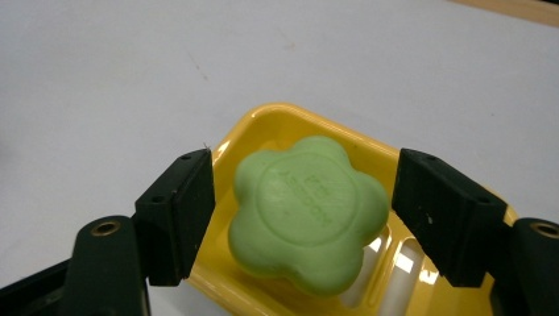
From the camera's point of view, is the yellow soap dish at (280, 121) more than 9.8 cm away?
yes
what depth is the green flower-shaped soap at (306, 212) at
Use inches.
Close to 4.1 in.
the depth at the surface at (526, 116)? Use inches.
7.1 in.
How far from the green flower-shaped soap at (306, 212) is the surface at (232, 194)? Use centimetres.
5.0 cm or so.
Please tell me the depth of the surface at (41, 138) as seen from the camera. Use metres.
0.184 m, roughly.
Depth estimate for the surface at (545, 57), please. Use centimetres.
Roughly 20.7 cm from the viewpoint.
